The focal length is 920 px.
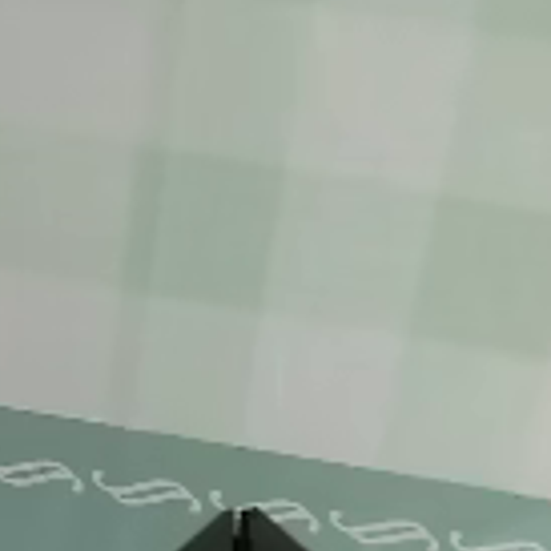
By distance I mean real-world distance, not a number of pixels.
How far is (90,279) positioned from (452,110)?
11.0cm

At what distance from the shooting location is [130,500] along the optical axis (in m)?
0.28

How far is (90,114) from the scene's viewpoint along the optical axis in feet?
0.83

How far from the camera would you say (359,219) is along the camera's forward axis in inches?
10.25

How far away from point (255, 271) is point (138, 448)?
0.07 meters

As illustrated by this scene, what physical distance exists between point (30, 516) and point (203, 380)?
72 mm

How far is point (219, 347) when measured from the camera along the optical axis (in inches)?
10.58

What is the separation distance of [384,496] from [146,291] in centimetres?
9.6

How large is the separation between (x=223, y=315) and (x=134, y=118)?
60 mm

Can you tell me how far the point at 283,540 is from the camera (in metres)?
0.17

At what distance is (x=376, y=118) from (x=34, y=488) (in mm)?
151

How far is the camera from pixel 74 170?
257 millimetres

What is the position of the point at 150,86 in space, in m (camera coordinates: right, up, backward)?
(-0.034, 0.051, -0.252)

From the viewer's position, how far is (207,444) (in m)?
0.28

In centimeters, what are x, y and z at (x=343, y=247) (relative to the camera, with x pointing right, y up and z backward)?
(1.9, 0.8, -26.2)

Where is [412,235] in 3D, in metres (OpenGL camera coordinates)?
(0.038, 0.011, -0.262)

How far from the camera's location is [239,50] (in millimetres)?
250

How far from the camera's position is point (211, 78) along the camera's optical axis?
0.25 m
